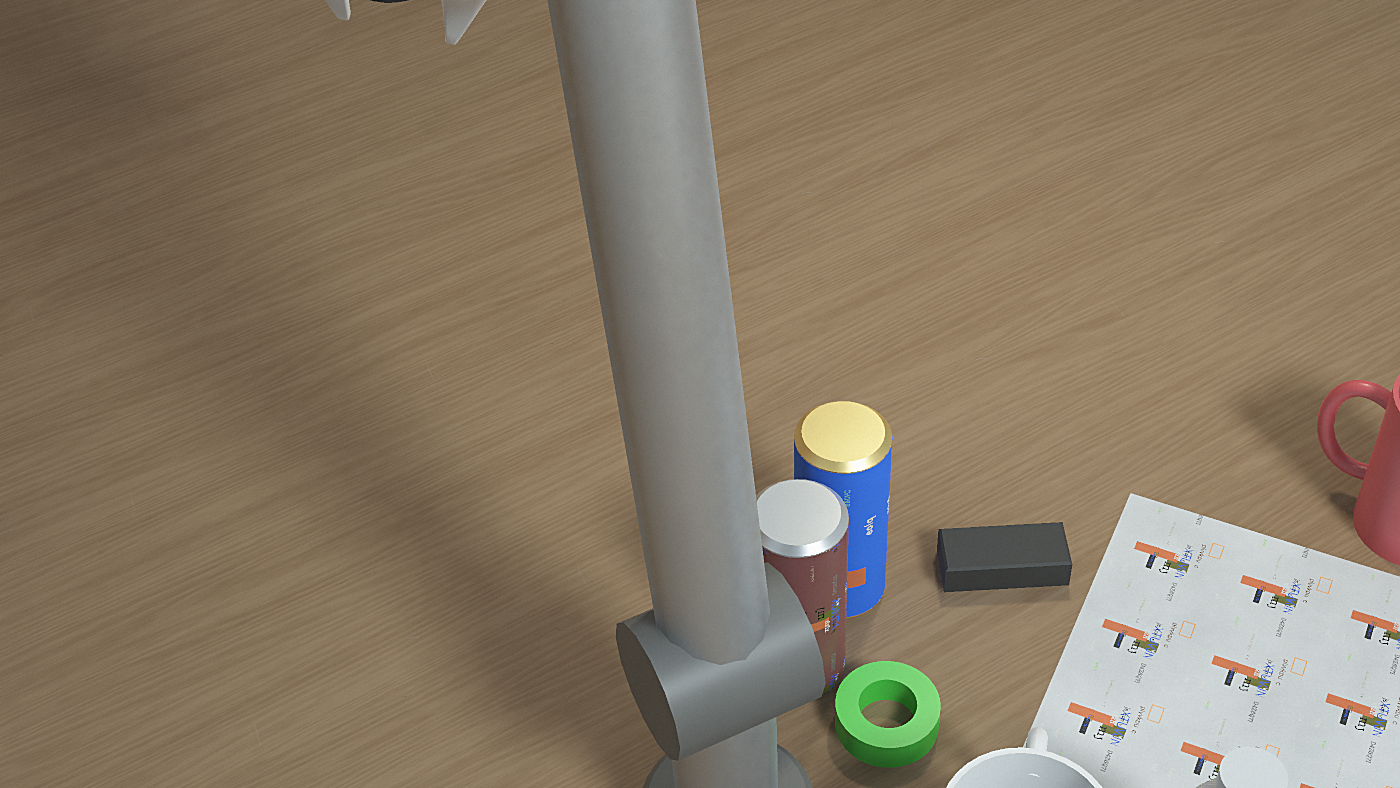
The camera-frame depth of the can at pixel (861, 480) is 0.993 meters.
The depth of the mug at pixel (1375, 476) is 1.075 meters.
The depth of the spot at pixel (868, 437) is 0.999 meters.
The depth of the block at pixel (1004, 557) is 1.081 meters.
